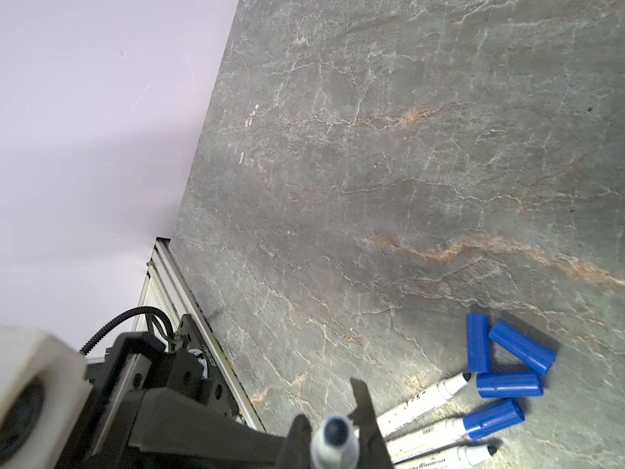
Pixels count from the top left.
The gap from the gripper tips to the blue pen cap at column 477, row 321 is around 6 inches.
